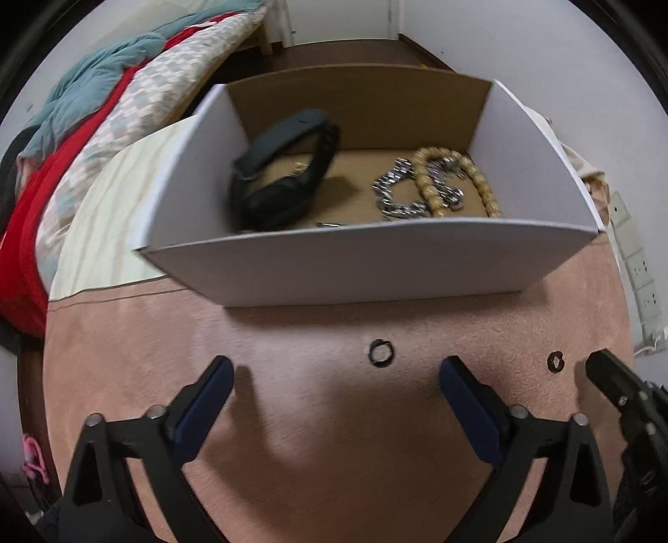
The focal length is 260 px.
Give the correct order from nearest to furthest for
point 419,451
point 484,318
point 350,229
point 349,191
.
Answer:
point 350,229, point 419,451, point 484,318, point 349,191

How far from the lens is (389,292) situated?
115 mm

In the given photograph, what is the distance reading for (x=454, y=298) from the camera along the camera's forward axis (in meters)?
0.127

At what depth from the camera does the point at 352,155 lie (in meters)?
0.168

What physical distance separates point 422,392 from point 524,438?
0.064m

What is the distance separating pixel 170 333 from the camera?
13.0 centimetres

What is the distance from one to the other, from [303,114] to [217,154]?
51 millimetres

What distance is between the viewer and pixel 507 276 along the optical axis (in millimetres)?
102

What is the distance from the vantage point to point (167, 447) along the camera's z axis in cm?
4.9

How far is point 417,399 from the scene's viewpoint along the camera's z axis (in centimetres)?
11.1

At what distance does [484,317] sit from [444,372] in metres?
0.043

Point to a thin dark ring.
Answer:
[381,353]

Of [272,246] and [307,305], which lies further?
[307,305]

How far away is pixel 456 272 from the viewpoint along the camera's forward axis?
96mm

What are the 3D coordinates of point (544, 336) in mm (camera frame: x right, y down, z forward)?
(126, 32, 114)

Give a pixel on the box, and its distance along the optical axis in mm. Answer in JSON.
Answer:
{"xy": [375, 267], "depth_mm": 88}

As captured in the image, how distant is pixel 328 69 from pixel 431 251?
123mm

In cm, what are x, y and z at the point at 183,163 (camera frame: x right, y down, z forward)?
(-6.7, -5.2, 8.8)

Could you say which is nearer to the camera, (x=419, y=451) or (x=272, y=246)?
(x=272, y=246)
